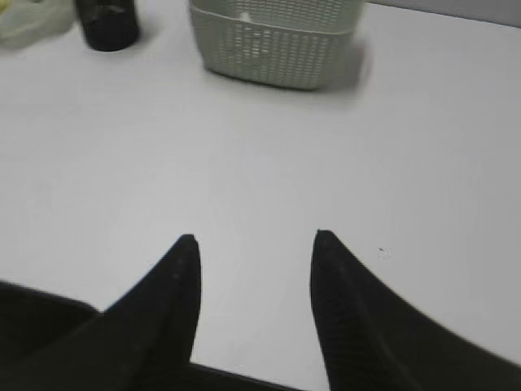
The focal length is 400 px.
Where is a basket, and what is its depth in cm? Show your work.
Location: (273, 36)
Opposite edges: (197, 45), (349, 45)
Size in the image = 349 - 197 = 152 px
True size ≈ 17.5 cm
Distance = focal length × true size / size in the image = 400 × 17.5 / 152 = 46.1 cm
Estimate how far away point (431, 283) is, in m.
0.351
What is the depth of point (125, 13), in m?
0.517
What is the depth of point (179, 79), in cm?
50.4
